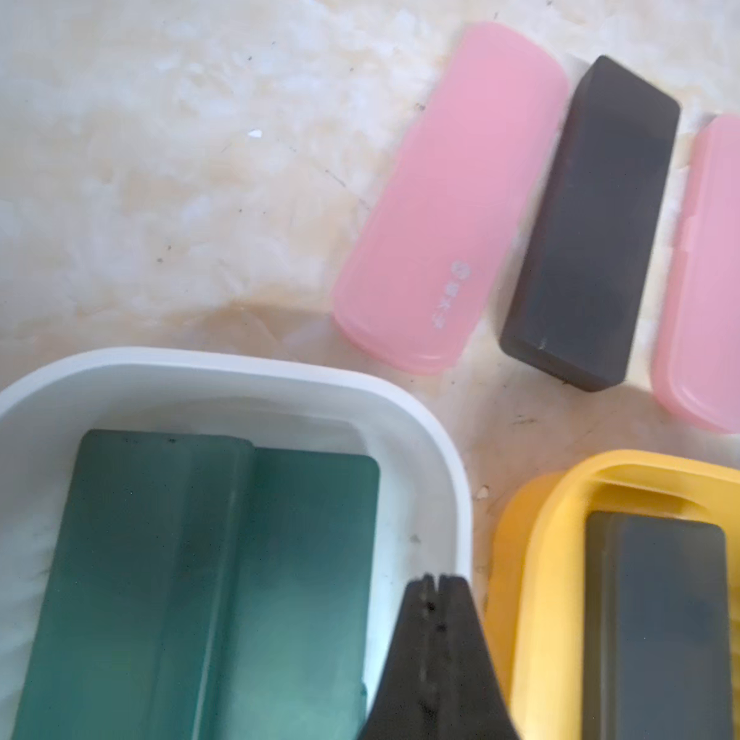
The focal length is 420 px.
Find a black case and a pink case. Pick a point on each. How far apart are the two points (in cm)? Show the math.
Black case: at (581, 281), depth ≈ 22.8 cm
Pink case: at (417, 279), depth ≈ 21.4 cm
Offset in the image plane ≈ 8.9 cm
Depth offset = 22.8 − 21.4 = 1.4 cm
Straight-line distance = √(offset in the image plane² + depth offset²) = √(8.9² + 1.4²) = 9.0 cm
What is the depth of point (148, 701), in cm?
13.5
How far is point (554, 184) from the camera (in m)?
0.242
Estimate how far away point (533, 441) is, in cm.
23.1
